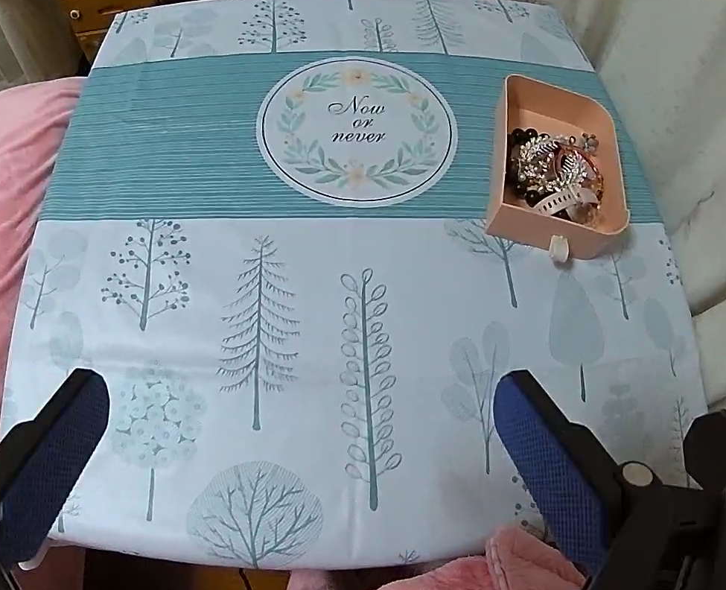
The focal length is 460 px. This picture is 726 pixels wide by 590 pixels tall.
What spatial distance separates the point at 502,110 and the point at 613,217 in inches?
6.04

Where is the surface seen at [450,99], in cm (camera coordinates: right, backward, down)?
(10.1, -46.7, -21.1)

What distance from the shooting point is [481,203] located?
0.42m

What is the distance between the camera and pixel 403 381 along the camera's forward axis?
35.6 centimetres

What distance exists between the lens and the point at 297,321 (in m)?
0.37

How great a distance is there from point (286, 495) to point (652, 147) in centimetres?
52.9

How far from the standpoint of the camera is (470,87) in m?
0.48

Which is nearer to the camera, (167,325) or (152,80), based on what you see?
(167,325)

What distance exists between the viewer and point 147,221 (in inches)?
15.33

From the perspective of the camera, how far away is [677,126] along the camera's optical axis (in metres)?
0.40

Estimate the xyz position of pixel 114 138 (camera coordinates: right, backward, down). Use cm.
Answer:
(-26.7, -42.2, -16.7)

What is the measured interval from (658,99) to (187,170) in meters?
0.53

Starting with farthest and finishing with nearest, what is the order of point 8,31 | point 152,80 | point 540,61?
point 8,31 > point 540,61 > point 152,80

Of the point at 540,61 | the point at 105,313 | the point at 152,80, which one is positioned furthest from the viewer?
the point at 540,61

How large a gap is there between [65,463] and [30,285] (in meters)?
0.38

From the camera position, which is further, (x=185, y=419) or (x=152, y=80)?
(x=152, y=80)

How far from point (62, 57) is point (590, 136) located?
1545 millimetres

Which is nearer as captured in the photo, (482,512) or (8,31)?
(482,512)

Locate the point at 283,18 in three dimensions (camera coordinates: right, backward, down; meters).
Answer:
(-0.094, -0.505, -0.352)

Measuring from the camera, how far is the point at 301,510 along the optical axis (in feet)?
1.03

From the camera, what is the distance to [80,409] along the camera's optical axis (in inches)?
3.46

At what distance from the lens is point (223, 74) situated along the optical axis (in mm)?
461

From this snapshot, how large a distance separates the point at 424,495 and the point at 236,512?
0.14 metres
